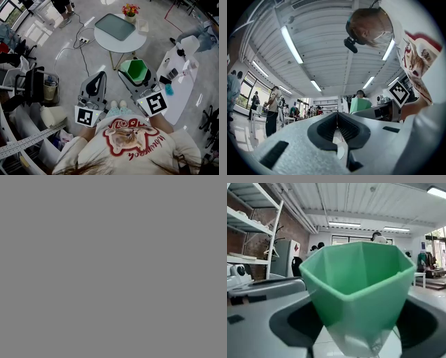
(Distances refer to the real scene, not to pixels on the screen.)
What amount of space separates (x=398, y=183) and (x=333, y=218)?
10.229ft

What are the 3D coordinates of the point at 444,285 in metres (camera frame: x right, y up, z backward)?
(4.337, -0.991, -3.155)

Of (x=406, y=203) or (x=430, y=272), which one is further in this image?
(x=430, y=272)

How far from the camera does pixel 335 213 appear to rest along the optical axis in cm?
340.8

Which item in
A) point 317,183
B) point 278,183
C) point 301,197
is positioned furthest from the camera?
point 301,197

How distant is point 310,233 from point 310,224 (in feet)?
3.899

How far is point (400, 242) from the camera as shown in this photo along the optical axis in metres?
4.846

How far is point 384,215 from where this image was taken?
3256 mm

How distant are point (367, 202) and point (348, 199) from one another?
23.02 inches

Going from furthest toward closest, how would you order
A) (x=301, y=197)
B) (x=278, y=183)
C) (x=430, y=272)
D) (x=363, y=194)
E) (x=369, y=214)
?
(x=430, y=272) → (x=369, y=214) → (x=301, y=197) → (x=363, y=194) → (x=278, y=183)

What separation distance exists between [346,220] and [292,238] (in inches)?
92.62

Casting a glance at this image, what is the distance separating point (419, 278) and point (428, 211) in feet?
12.401

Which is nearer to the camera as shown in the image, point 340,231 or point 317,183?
point 317,183

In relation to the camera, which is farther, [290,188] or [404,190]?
[290,188]

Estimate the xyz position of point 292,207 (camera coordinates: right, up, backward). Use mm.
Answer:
(-1335, 1705, -2622)

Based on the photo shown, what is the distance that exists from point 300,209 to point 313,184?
2.859 ft

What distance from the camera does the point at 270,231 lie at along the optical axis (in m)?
1.451

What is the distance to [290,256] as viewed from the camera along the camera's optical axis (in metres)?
2.400

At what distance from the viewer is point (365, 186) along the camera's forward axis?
1898 mm

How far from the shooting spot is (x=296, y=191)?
7.869 ft

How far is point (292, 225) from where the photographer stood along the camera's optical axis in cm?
336.8

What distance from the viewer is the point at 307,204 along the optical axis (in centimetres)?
308.3

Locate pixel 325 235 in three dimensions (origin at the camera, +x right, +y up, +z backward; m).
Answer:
(-0.580, 1.724, -5.108)
